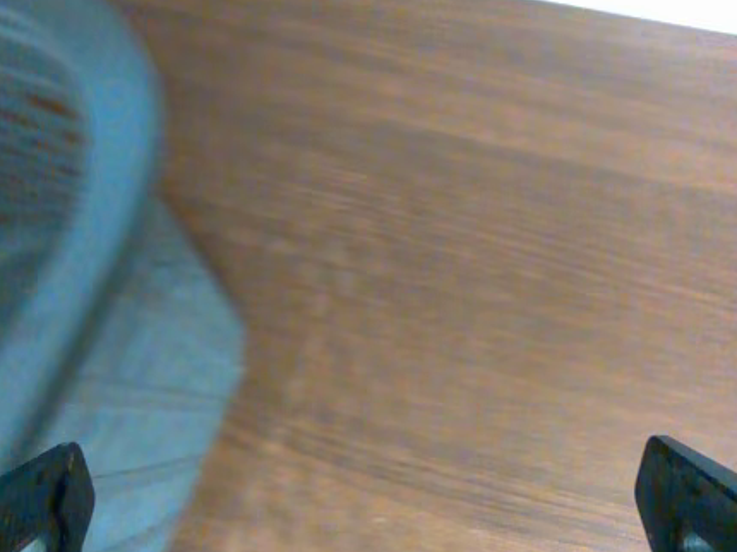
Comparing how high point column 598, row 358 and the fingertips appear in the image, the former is higher.
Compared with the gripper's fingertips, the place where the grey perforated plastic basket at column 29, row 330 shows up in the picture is higher.
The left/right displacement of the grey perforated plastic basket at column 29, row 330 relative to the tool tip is 8.1 centimetres left.
